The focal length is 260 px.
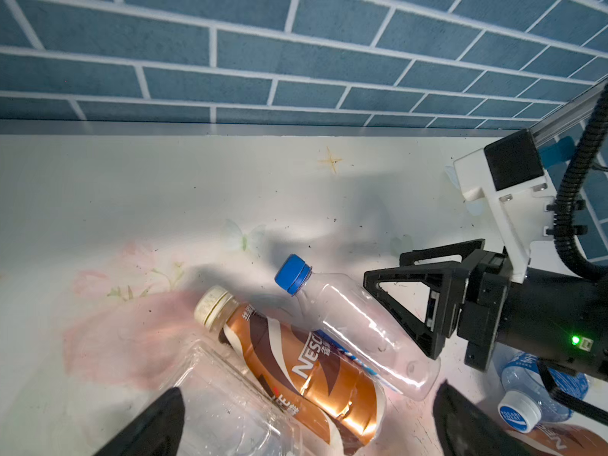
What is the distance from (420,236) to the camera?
1.105 ft

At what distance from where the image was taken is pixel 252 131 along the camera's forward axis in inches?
12.43

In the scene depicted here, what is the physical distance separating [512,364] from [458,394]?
0.304 metres

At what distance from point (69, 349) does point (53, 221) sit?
100 millimetres

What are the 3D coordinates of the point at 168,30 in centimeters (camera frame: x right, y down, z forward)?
(-10.9, -14.7, 22.0)

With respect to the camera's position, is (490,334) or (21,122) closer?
(490,334)

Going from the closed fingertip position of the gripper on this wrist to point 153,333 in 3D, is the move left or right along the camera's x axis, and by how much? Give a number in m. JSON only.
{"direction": "left", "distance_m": 0.127}

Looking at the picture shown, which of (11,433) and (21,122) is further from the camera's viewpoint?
(21,122)

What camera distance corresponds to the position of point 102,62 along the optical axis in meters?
0.229

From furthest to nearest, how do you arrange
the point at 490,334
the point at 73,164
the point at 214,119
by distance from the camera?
the point at 214,119
the point at 73,164
the point at 490,334

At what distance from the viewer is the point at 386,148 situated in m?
0.370

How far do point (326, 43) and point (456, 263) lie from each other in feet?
0.738

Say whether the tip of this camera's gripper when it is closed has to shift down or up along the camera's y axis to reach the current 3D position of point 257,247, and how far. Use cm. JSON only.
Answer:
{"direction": "up", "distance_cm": 3.8}

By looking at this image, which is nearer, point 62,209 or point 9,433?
point 9,433

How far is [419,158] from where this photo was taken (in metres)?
0.386

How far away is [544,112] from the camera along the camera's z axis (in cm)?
50.2

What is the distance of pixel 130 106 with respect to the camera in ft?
0.901

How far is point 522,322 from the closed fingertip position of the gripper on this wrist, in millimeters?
163

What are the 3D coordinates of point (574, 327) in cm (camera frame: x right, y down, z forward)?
(16.4, 5.6, 14.8)

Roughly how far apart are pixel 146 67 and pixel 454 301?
30.9 cm

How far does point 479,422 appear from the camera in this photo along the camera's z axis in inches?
2.65

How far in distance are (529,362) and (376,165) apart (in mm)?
282

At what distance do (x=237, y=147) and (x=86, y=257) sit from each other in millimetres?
171

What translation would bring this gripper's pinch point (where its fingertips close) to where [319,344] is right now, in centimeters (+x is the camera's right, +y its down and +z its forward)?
(1.2, 3.1, 11.1)

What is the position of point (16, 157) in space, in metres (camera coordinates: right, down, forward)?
(-0.245, -0.056, 0.227)

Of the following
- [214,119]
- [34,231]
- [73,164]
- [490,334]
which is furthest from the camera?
[214,119]

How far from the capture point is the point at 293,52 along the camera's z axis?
0.263 metres
